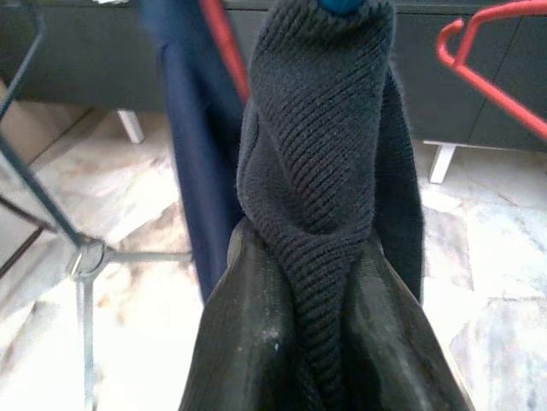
Please tell me the depth of the spot at 262,106 as seen from the camera. Answer in cm. A rough figure will do. Leave out the unit. 7
Estimate how far from the lens the spot at 449,209 is. Answer in cm. A rough figure will do. Leave out the unit. 107
From this vantage point, how far off is the spot at 340,92 (cm)? A rough figure will do. Leave out the unit. 6
What is the Euclidean distance between the spot at 63,280 and the spot at 449,209 (cm)? A rough figure will do. Leave out the unit. 116
Give me the range from the camera to the spot at 32,253. Answer in cm. A rough figure will do. Leave out the unit. 104
What's the depth of the spot at 63,280 in this frame (cm)? A rough figure will do. Leave out the unit. 96
